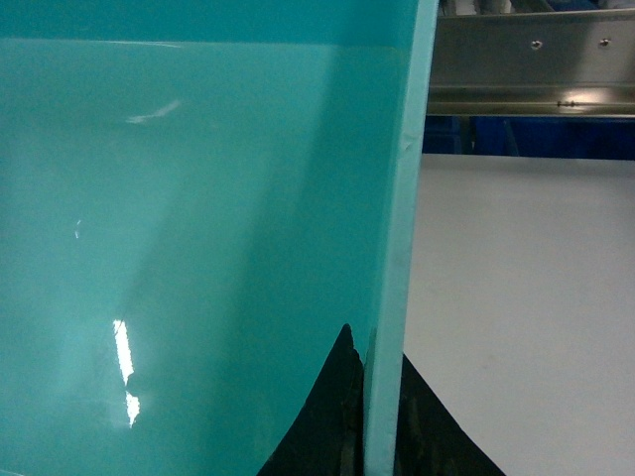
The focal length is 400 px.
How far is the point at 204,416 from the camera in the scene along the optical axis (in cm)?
16.2

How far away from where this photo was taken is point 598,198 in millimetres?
454

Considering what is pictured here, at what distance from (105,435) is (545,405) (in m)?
0.317

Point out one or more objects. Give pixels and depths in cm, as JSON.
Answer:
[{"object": "steel rail", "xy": [525, 69], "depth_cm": 39.2}]

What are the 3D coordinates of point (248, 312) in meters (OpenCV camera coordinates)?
(-0.033, 0.029, 0.171)

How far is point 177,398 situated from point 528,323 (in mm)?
325

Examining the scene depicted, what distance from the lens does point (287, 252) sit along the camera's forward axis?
17.5 cm

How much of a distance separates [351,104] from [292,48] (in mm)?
43

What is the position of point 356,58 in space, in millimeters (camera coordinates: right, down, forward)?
(15, -89, 187)

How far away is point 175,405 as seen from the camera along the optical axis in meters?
0.164

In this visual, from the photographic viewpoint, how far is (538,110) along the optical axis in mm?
401

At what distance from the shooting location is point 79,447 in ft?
0.538

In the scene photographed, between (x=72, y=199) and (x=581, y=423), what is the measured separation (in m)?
0.382

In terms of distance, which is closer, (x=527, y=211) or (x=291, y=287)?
(x=291, y=287)

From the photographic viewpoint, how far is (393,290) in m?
0.075

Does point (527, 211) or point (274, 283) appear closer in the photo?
point (274, 283)

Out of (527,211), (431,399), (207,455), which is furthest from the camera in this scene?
(527,211)

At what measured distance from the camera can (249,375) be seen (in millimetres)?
164
